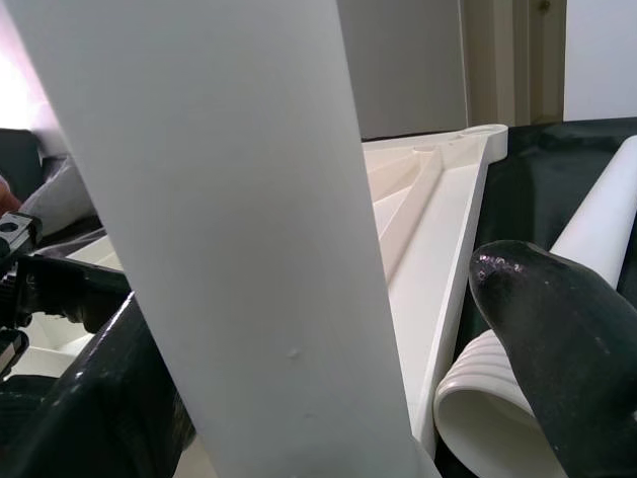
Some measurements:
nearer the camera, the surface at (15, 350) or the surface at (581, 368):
The surface at (581, 368).
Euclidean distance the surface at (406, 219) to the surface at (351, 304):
291 mm.
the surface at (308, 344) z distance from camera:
58 mm.
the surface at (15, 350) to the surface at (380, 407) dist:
150 mm.
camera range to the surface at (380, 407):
68 mm.
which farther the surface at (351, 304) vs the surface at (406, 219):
The surface at (406, 219).
